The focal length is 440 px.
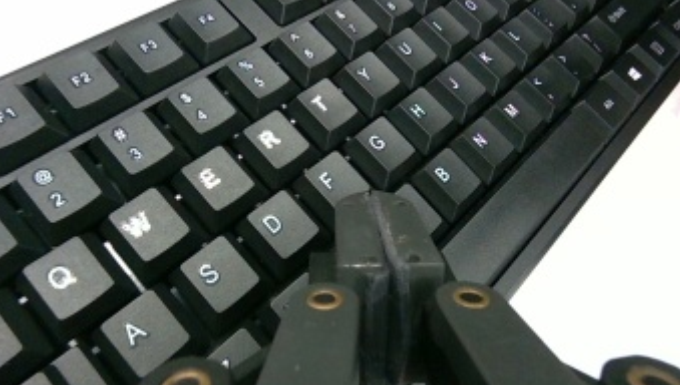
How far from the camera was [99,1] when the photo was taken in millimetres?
146

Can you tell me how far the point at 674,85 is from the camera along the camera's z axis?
17.7cm

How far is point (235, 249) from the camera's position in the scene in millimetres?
100

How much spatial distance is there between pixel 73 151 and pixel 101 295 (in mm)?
35

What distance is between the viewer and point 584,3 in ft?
0.576

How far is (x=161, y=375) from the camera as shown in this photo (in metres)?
0.056

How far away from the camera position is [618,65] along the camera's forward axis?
16.6cm

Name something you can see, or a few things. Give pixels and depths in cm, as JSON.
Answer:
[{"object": "black keyboard", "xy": [342, 99], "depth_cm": 12.4}]

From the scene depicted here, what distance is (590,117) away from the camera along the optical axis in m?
0.150

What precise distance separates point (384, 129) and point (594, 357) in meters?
0.095

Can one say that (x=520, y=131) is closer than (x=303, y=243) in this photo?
No

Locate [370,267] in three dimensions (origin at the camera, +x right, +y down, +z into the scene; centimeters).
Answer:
(0.5, 1.3, 7.5)

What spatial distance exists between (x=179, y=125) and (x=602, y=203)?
148 mm

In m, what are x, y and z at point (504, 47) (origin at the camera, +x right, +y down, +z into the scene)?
(0.057, -0.051, 0.153)

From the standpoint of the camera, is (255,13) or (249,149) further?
(255,13)

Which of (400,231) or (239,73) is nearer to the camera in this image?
(400,231)

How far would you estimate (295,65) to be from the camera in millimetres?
127

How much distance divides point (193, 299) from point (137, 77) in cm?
6.0
